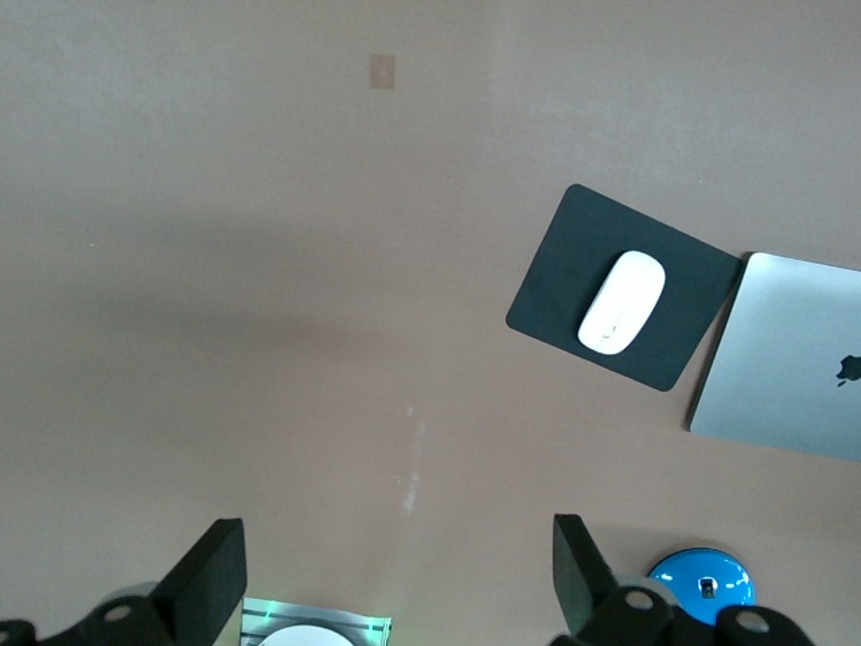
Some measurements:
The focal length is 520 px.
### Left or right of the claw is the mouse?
Right.

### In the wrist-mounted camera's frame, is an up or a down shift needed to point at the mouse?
Up.

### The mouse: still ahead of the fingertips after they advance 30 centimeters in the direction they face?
Yes.

